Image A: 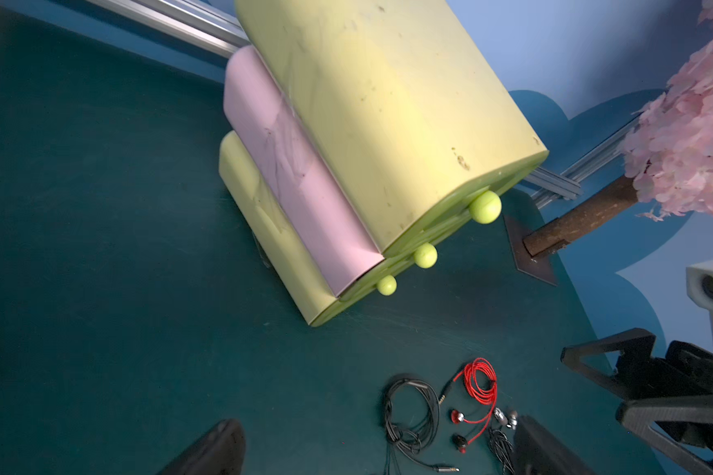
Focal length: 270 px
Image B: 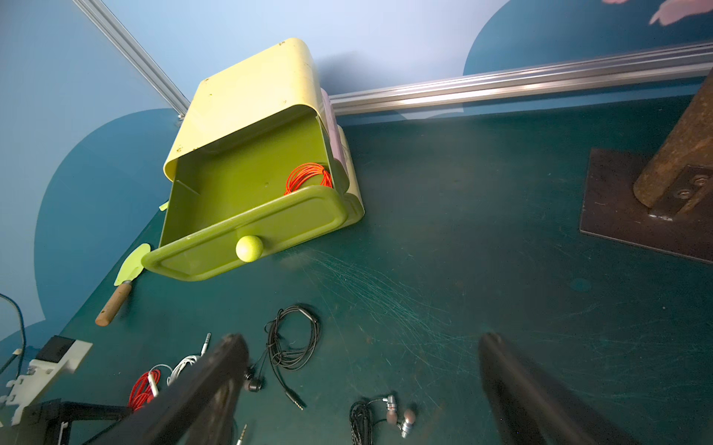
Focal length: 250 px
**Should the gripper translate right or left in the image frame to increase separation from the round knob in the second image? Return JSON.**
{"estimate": "right"}

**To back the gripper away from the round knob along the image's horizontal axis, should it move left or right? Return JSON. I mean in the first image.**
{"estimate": "left"}

